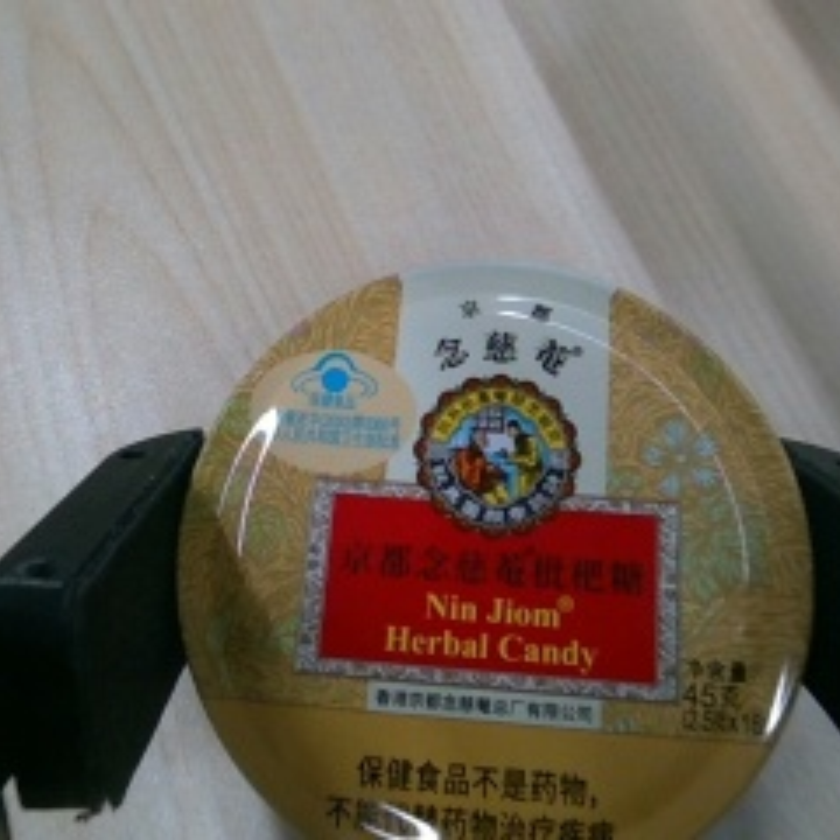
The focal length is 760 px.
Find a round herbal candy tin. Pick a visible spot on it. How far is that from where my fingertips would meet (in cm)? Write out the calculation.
Where the fingertips would meet: pixel (460, 478), depth ≈ 11.2 cm
Round herbal candy tin: pixel (498, 540), depth ≈ 7.6 cm
Ahead = object depth - fingertip depth = 7.6 - 11.2 = -3.6 cm
Right of the fingertips ≈ 0.1 cm
Down from the fingertips ≈ 0.4 cm
Distance = √(ahead² + right² + down²) = √((-3.6)² + 0.1² + 0.4²) = 3.6 cm
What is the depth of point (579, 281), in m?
0.082
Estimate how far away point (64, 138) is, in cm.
13.0
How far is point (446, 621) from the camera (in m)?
0.075
